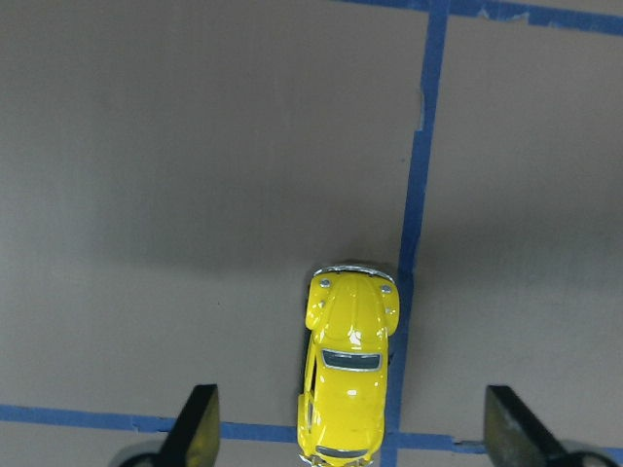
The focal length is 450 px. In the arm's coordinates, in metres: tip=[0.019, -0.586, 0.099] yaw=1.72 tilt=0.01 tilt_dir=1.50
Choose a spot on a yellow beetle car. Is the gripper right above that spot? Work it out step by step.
Yellow beetle car: at (353, 302)
Going straight down, the gripper lands at: (339, 339)
Offset right in the picture ≈ 0.007 m
Offset up in the picture ≈ 0.016 m
Picture right, in the arm's axes = (cos(yaw), sin(yaw)) = (cos(1.72), sin(1.72)) = (-0.149, 0.989)
Picture up, in the arm's axes = (-sin(yaw), cos(yaw)) = (-0.989, -0.149)
Move = offset right * picture right + offset up * picture up = 0.007 * (-0.149, 0.989) + 0.016 * (-0.989, -0.149) = (-0.017, 0.005) m
Target = tip + move = (0.019, -0.586) + (-0.017, 0.005) = (0.002, -0.581) m
Distance to move = sqrt((-0.017)^2 + 0.005^2) = 0.018 m
Lined up (within 0.02 m)? 0.018 < 0.02, so yes
